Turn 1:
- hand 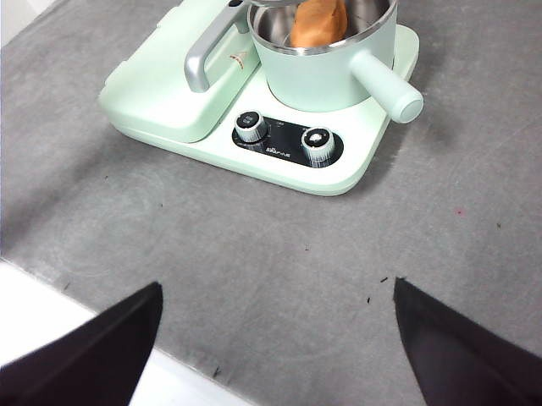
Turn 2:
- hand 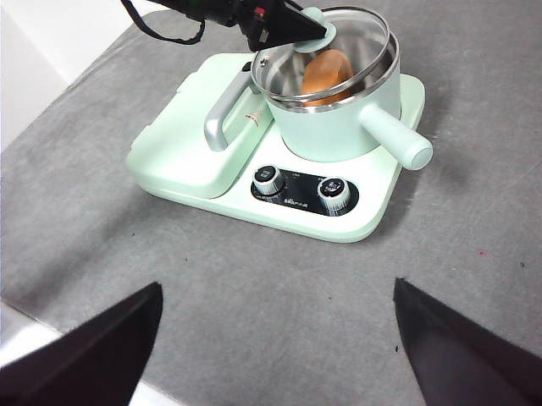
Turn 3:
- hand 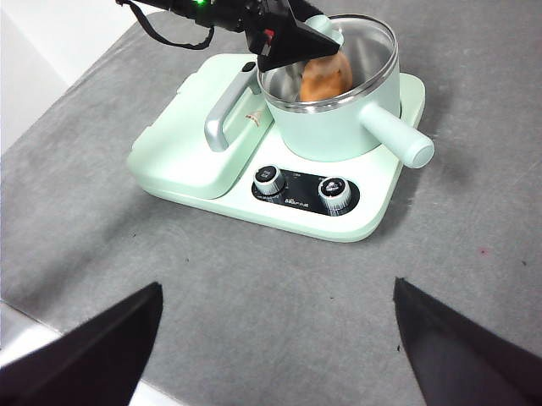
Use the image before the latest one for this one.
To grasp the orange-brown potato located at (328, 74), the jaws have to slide right.
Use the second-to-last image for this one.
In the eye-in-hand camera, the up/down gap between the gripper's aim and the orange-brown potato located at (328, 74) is 2 inches up.
